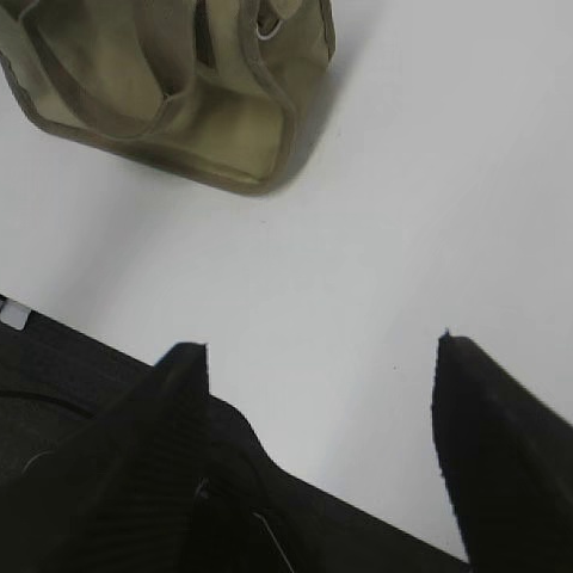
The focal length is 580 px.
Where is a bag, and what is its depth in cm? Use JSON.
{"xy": [172, 84], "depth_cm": 40.1}
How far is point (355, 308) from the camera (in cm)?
45.1
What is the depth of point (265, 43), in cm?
38.8
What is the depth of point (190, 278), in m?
0.461
